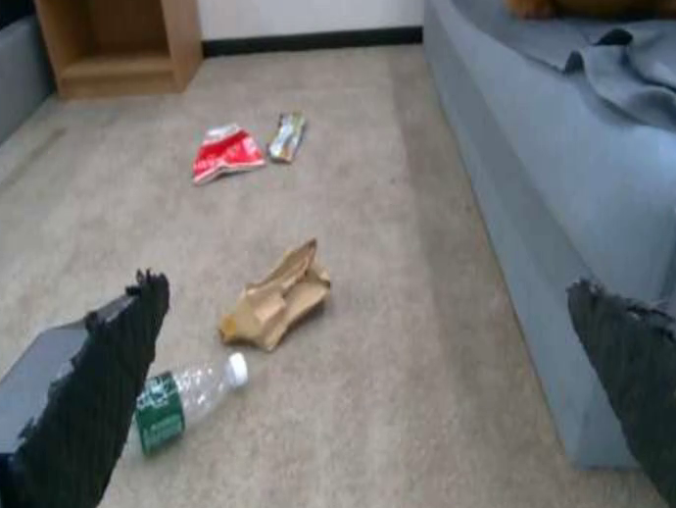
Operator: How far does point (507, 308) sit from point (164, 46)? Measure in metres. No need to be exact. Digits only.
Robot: 1.4
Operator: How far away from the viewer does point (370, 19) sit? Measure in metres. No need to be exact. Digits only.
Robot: 1.8
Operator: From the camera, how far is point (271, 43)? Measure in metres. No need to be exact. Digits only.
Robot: 1.8
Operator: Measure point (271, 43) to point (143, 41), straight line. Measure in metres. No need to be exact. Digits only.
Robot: 0.5
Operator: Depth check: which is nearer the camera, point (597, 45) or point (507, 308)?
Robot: point (597, 45)
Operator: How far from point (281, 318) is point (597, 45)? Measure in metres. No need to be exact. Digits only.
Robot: 0.5
